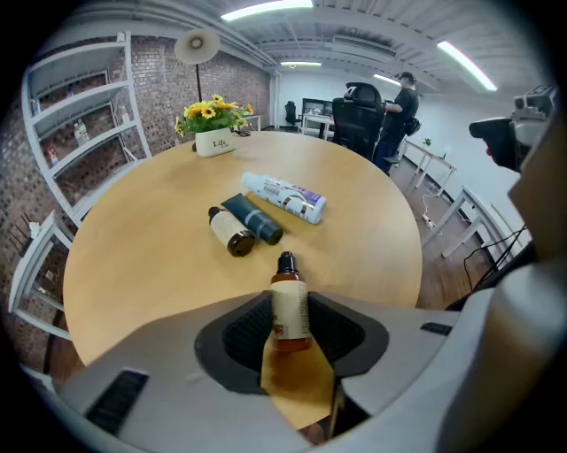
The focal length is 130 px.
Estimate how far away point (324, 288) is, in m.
0.124
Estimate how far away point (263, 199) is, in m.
0.218
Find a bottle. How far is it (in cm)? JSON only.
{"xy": [227, 228], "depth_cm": 13.5}
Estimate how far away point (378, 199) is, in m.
0.243
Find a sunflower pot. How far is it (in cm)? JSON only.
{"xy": [213, 142], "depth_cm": 34.5}
